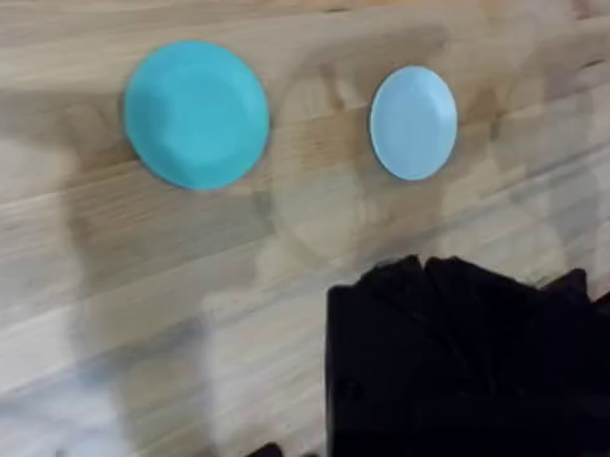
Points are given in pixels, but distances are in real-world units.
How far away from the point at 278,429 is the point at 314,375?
0.062m

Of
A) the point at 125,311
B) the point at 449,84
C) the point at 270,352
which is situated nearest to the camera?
the point at 125,311

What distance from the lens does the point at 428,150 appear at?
0.491 metres

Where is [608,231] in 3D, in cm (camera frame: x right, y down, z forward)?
(45.5, 0.5, 68.3)

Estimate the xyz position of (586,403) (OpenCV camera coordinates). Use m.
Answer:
(0.066, 0.041, 0.106)

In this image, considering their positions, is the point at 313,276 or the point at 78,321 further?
the point at 313,276

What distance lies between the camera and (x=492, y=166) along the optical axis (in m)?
0.548

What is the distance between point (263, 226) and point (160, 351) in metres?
0.136

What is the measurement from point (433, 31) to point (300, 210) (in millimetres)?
240

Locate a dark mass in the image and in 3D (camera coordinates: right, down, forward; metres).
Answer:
(472, 356), at (0.049, 0.038, 0.135)

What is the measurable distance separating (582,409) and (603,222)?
2.243 feet

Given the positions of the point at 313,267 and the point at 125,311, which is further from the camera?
the point at 313,267

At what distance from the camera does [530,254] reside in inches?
23.73

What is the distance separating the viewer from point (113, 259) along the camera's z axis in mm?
361

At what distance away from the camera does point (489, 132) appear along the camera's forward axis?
0.539 meters

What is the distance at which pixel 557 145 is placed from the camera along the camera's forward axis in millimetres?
601

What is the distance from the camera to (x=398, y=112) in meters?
0.468

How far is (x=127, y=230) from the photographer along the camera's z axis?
0.364 m
